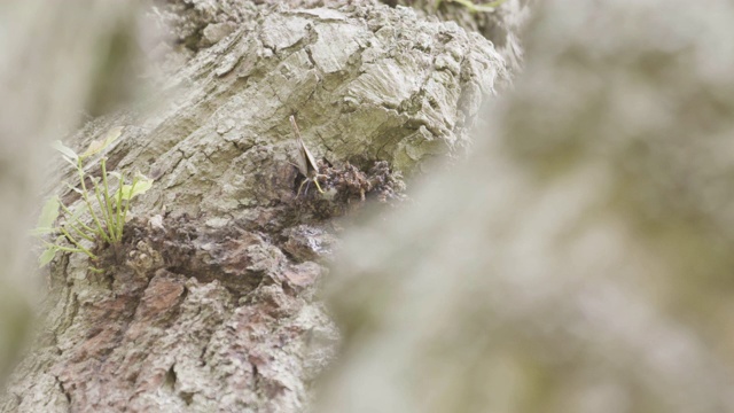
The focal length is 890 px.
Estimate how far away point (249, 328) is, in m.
0.411
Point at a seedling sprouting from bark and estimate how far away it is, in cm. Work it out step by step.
Position in the image: (93, 204)
Opposite edges: (43, 265), (122, 129)
Apparent size = sqrt((122 - 43)**2 + (265 - 129)**2) = 157 px
Real size ~ 8.0 cm
Distance from the camera = focal length * real size / apparent size = 890 * 8.0 / 157 = 45.4 cm
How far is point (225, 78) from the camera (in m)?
0.505
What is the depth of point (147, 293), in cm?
43.6
